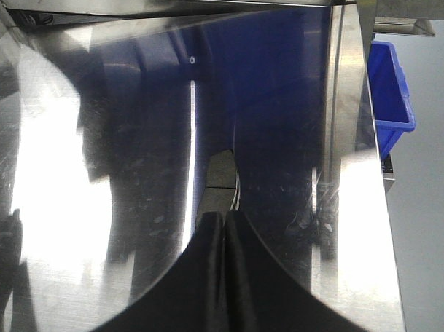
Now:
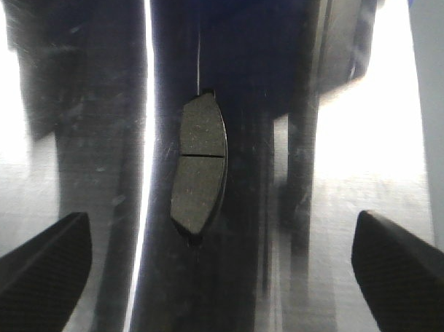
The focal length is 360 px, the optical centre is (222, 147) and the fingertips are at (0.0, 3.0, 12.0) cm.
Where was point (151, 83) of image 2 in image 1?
[193, 146]
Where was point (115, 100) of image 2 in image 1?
[165, 157]
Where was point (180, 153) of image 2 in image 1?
[206, 186]
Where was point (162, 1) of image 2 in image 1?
[203, 98]
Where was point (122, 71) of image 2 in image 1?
[171, 139]
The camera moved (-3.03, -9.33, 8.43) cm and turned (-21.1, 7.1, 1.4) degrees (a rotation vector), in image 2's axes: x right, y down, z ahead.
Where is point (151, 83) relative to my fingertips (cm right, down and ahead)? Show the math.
In image 1: (193, 146)
Lens distortion: small
Corrected for the turn = (193, 146) rotated by (21.1, -7.1, -1.4) degrees = (141, 7)
Shift in y = 7 - 83 = -76 px
Pixels from centre = 7 - 147 = -140 px
Depth = (focal length * move down - pixels from centre * move ahead) / shift = (360 * (-9.33) - (-140) * 8.43) / (-76) = (-3358.8 - (-1180.2)) / (-76) = -2178.6 / (-76) = 28.7 cm
Right of the camera = (x - centre x) * depth / focal length = (151 - 222) * 28.7 / 360 = -5.7 cm
Down from the camera = (y - centre y) * depth / focal length = (83 - 147) * 28.7 / 360 = -5.1 cm
From the fingertips = (right, down, depth) - fingertips = (-5.7, -5.1, 28.7) - (0.0, 3.0, 12.0) = (-5.7, -8.1, 16.7) cm
Between the fingers? no
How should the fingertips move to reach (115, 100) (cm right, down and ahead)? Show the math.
In image 1: (165, 157)
Lens distortion: small
Corrected for the turn = (165, 157) rotated by (21.1, -7.1, -1.4) degrees = (111, 20)
Shift in y = 20 - 100 = -80 px
Pixels from centre = 20 - 147 = -127 px
Depth = (focal length * move down - pixels from centre * move ahead) / shift = (360 * (-9.33) - (-127) * 8.43) / (-80) = (-3358.8 - (-1070.61)) / (-80) = -2288.19 / (-80) = 28.6 cm
Right of the camera = (x - centre x) * depth / focal length = (115 - 222) * 28.6 / 360 = -8.5 cm
Down from the camera = (y - centre y) * depth / focal length = (100 - 147) * 28.6 / 360 = -3.7 cm
From the fingertips = (right, down, depth) - fingertips = (-8.5, -3.7, 28.6) - (0.0, 3.0, 12.0) = (-8.5, -6.7, 16.6) cm
Between the fingers? no
